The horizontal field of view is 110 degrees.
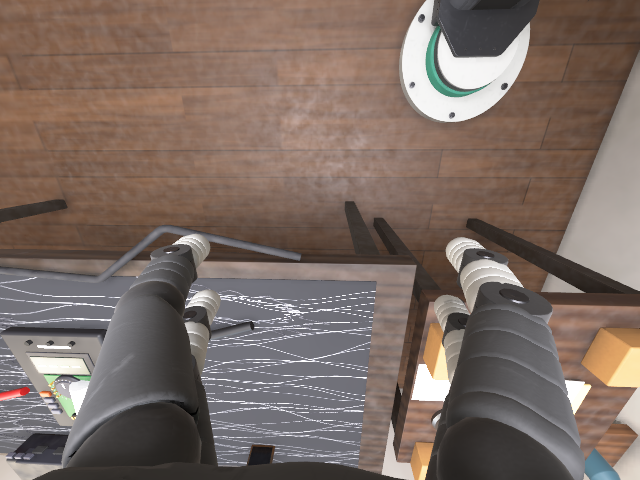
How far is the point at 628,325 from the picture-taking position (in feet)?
1.65

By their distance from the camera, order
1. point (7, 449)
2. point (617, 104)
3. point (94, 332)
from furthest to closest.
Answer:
point (617, 104), point (7, 449), point (94, 332)

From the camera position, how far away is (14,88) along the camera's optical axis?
1.05 m

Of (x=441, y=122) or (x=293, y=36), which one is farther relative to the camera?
(x=441, y=122)

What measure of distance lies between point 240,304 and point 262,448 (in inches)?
20.68

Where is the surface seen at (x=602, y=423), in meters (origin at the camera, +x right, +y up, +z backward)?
(0.766, -0.498, -0.616)

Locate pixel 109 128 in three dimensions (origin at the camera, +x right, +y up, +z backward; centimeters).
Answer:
(-101.2, 53.6, -109.2)

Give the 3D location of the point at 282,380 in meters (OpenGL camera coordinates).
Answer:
(-0.100, -0.374, -0.604)

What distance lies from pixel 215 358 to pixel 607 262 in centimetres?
160.0

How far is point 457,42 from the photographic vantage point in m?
0.80

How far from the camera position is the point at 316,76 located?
982 millimetres

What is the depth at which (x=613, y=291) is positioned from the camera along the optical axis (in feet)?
1.87

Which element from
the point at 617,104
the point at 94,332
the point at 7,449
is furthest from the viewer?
the point at 617,104

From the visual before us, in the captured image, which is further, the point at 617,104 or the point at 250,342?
the point at 617,104

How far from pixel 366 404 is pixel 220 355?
0.42m

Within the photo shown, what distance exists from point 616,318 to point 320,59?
122.6 centimetres

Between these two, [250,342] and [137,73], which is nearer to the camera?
[250,342]

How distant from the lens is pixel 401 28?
2.991 ft

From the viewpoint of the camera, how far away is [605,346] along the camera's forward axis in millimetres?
494

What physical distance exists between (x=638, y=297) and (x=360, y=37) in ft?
3.87

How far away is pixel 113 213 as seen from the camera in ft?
4.09

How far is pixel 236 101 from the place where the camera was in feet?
3.38

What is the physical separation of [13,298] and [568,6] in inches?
78.69
